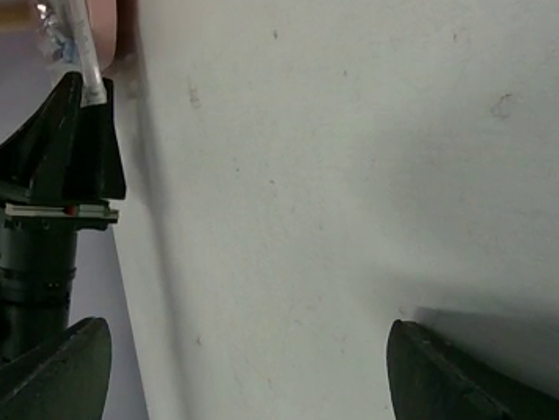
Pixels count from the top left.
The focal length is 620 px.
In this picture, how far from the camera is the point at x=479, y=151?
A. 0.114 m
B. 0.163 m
A.
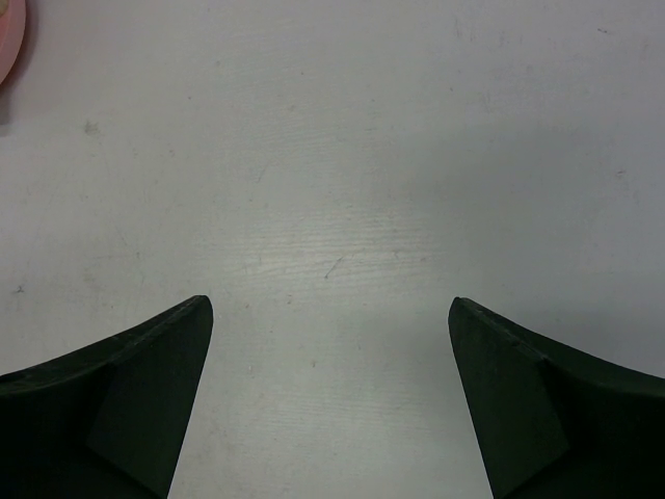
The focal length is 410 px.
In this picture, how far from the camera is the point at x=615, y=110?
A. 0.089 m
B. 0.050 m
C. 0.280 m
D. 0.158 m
C.
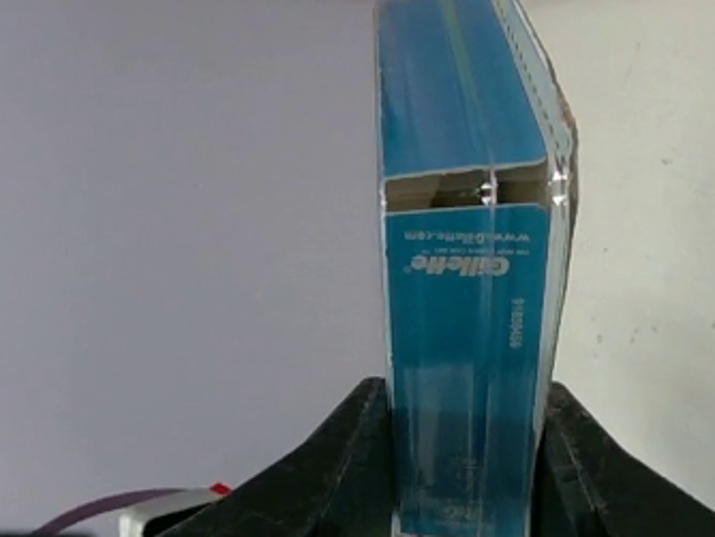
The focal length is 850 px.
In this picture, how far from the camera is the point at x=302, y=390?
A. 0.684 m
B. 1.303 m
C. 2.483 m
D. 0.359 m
A.
